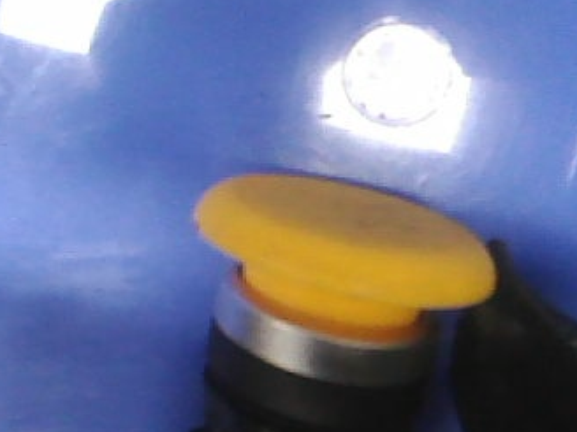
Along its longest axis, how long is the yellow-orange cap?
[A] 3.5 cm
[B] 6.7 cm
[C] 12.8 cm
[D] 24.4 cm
[A] 3.5 cm
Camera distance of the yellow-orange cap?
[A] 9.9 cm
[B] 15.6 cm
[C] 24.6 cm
[A] 9.9 cm
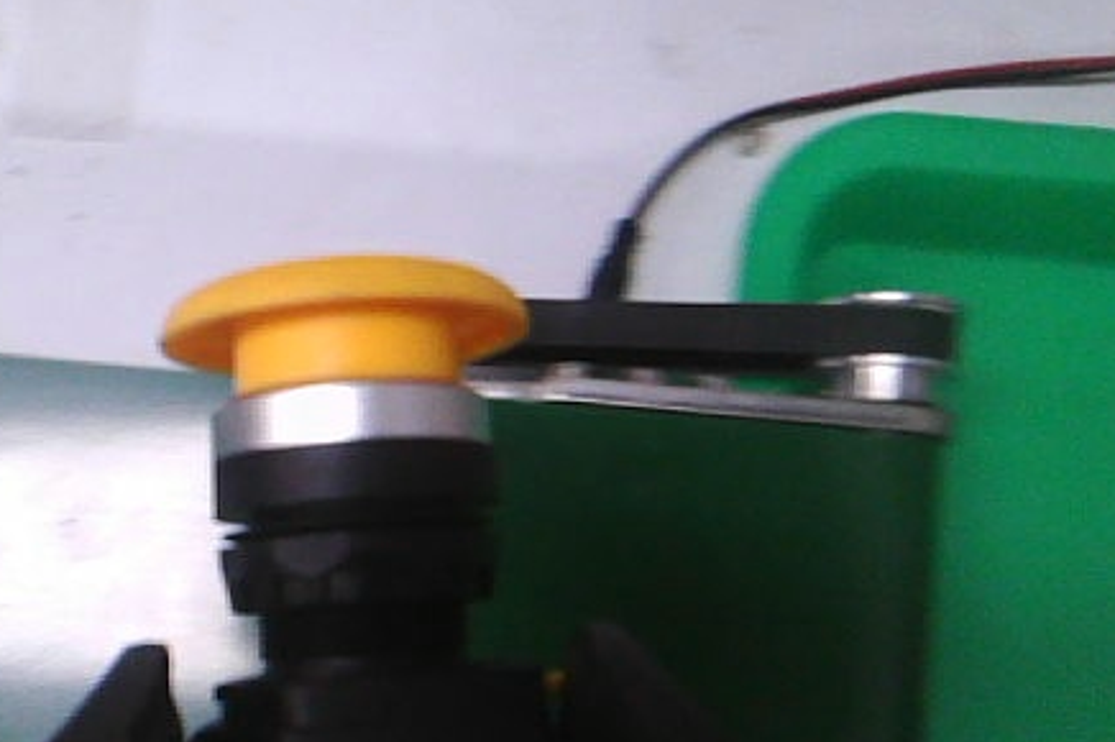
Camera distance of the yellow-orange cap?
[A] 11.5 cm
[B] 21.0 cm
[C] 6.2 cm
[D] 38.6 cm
[A] 11.5 cm
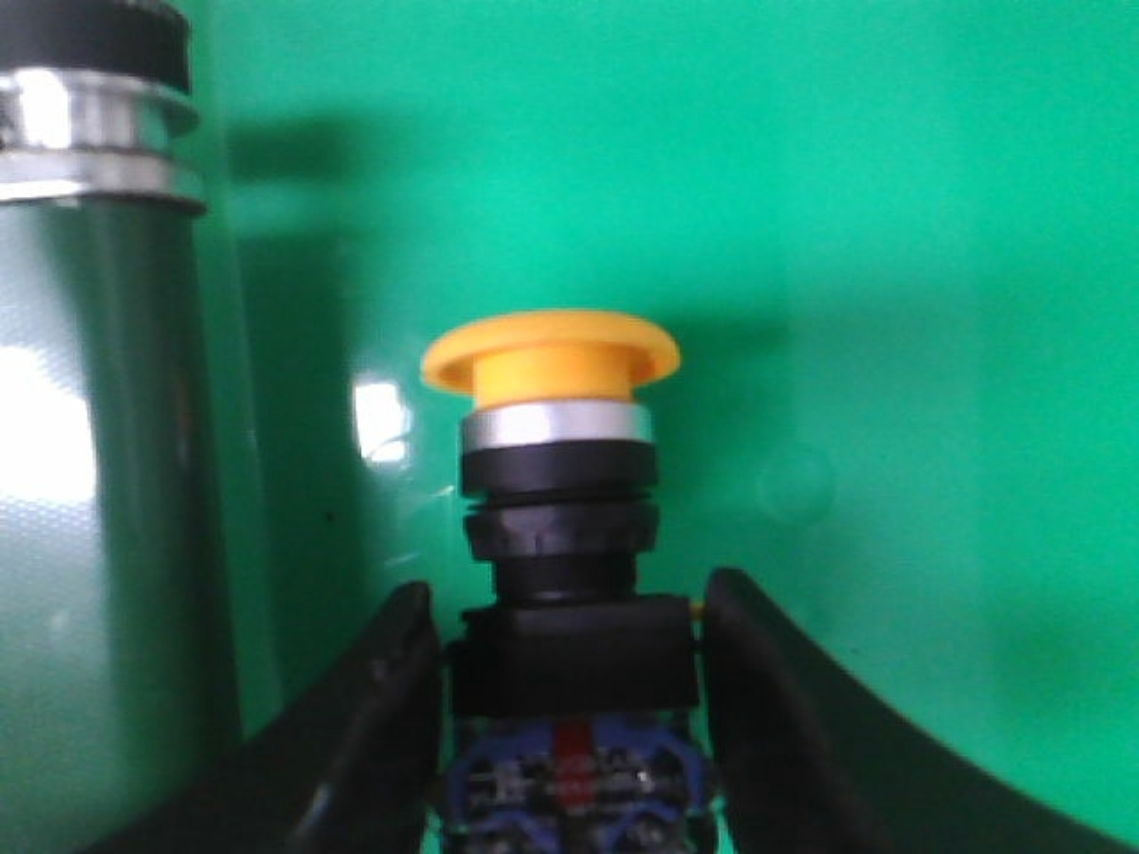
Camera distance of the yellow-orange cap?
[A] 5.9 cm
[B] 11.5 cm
[B] 11.5 cm
